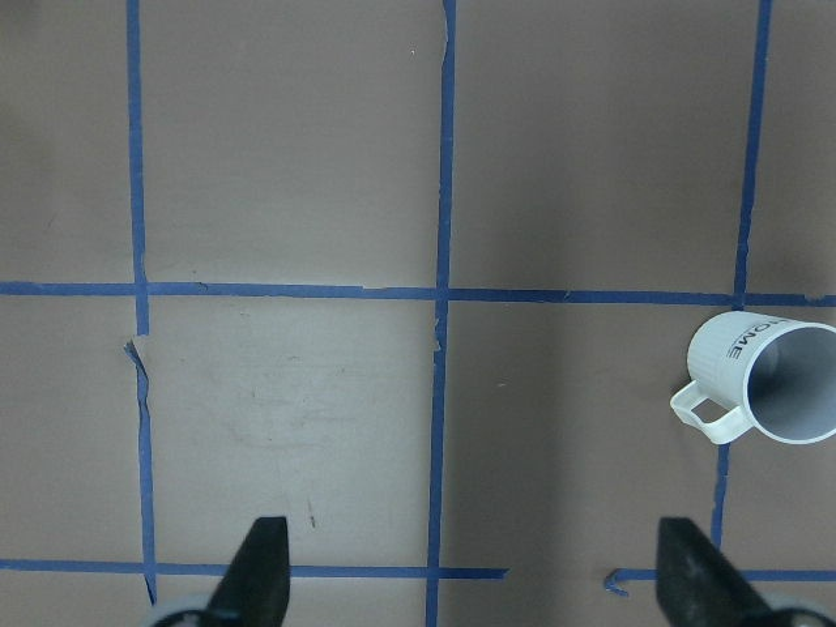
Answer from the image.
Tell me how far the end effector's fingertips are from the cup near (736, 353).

Approximately 33.5 cm.

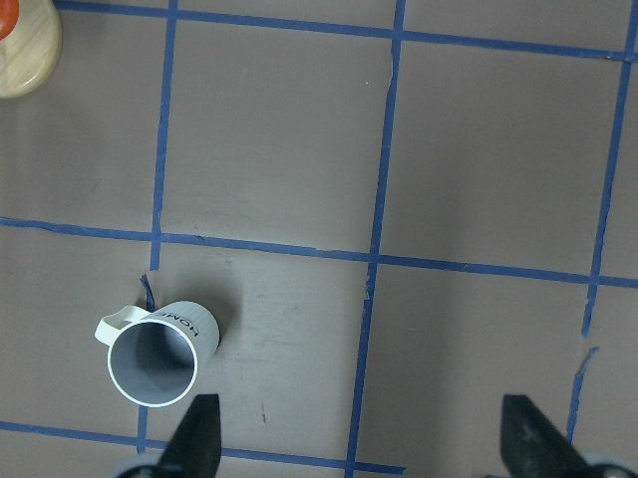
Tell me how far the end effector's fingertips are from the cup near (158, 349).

Approximately 40.6 cm.

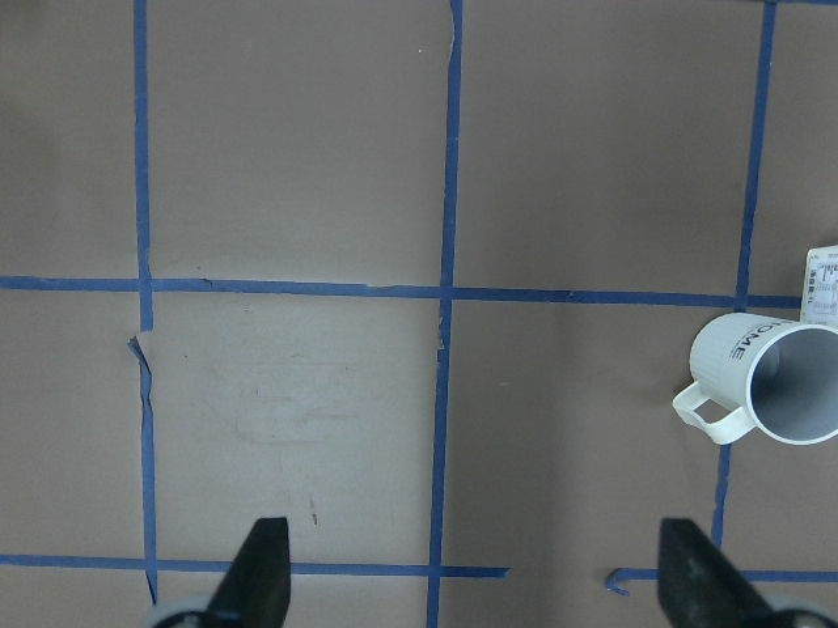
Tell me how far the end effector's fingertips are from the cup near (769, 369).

Approximately 43.4 cm.

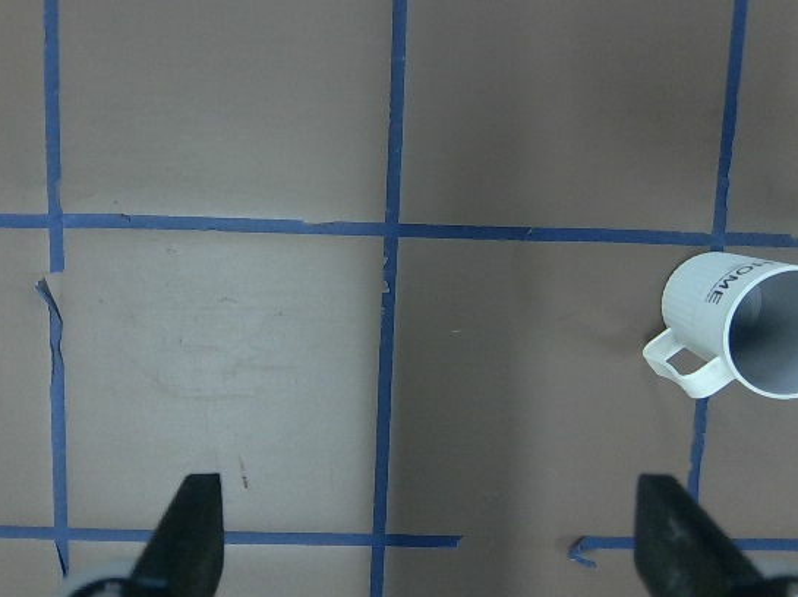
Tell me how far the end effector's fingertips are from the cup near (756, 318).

Approximately 43.5 cm.

